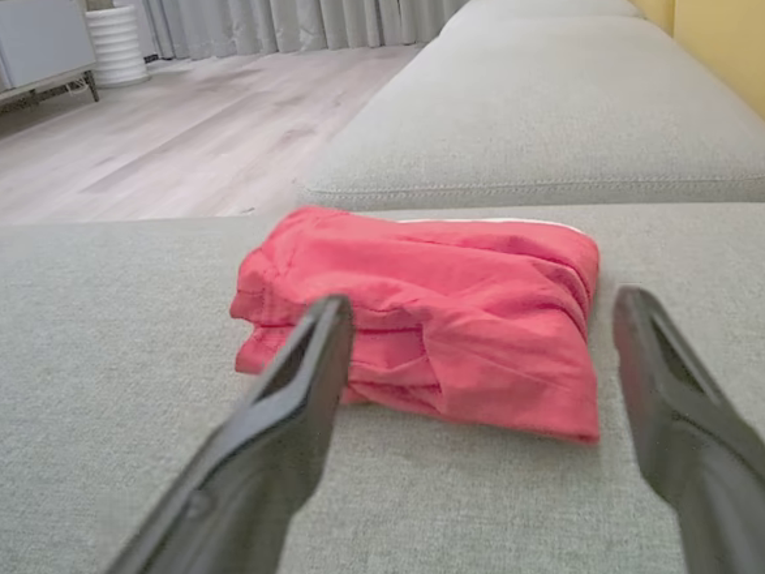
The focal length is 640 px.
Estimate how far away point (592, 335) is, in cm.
30.8
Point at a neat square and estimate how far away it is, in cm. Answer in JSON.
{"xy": [434, 329], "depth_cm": 24.3}
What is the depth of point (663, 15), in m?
1.598
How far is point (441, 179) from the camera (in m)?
0.668
